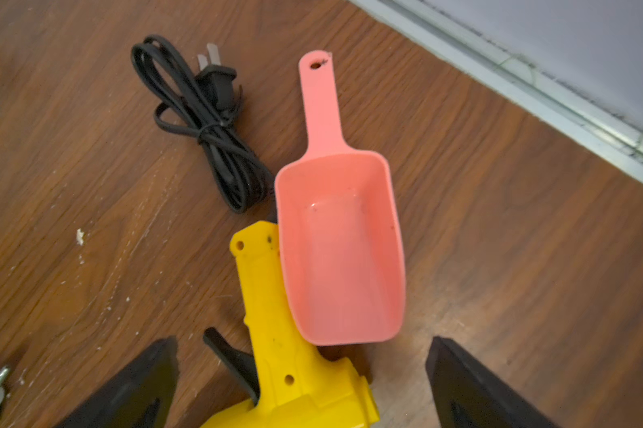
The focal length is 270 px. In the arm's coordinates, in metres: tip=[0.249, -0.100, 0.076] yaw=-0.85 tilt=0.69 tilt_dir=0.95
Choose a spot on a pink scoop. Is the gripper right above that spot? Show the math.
Pink scoop: pixel (340, 251)
Where the gripper would land: (317, 333)
Offset right in the picture ≈ 0.012 m
Offset up in the picture ≈ 0.036 m
Picture right, in the arm's axes = (cos(yaw), sin(yaw)) = (cos(-0.85), sin(-0.85)) = (0.660, -0.751)
Picture up, in the arm's axes = (-sin(yaw), cos(yaw)) = (0.751, 0.660)
Move = offset right * picture right + offset up * picture up = 0.012 * (0.660, -0.751) + 0.036 * (0.751, 0.660) = (0.035, 0.015) m
Target = tip + move = (0.249, -0.100) + (0.035, 0.015) = (0.284, -0.085) m
Distance to move = sqrt(0.035^2 + 0.015^2) = 0.038 m
Lined up (within 0.02 m)? 0.038 >= 0.02, so no
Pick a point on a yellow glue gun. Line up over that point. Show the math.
Yellow glue gun: pixel (269, 314)
Where the gripper would land: (317, 333)
Offset right in the picture ≈ -0.023 m
Offset up in the picture ≈ 0.007 m
Picture right, in the arm's axes = (cos(yaw), sin(yaw)) = (cos(-0.85), sin(-0.85)) = (0.660, -0.751)
Picture up, in the arm's axes = (-sin(yaw), cos(yaw)) = (0.751, 0.660)
Move = offset right * picture right + offset up * picture up = -0.023 * (0.660, -0.751) + 0.007 * (0.751, 0.660) = (-0.010, 0.022) m
Target = tip + move = (0.249, -0.100) + (-0.010, 0.022) = (0.239, -0.078) m
Distance to move = sqrt((-0.010)^2 + 0.022^2) = 0.024 m
Lined up to begin with (within 0.02 m)? 0.024 >= 0.02, so no
